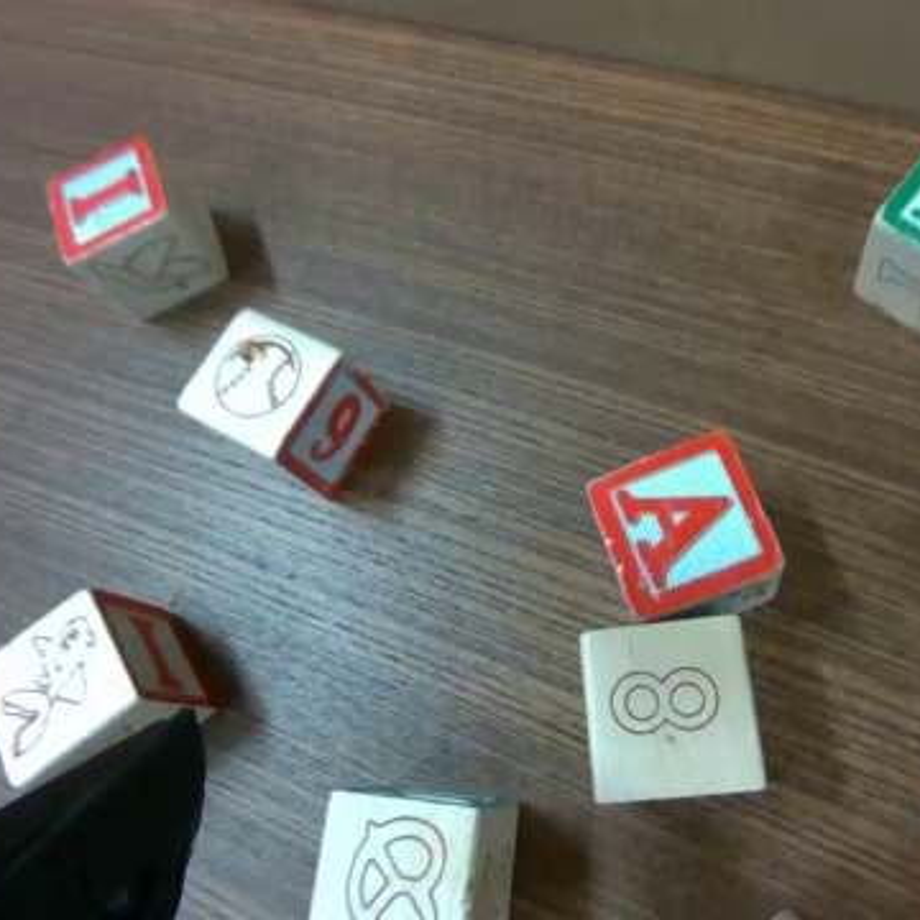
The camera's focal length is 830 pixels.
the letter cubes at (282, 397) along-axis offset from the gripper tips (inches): 4
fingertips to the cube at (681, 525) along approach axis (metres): 0.06
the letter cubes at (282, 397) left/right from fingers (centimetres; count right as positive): -6
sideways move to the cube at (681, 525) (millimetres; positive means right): 20
